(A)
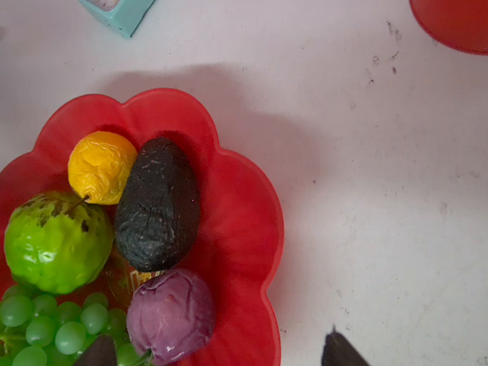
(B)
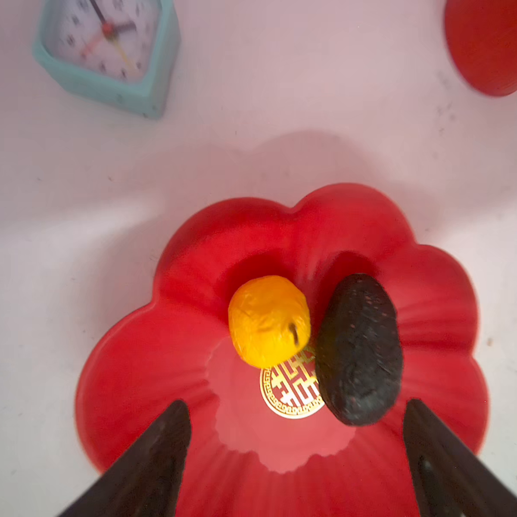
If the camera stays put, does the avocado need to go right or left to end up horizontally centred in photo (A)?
Right.
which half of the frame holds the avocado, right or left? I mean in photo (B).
Right.
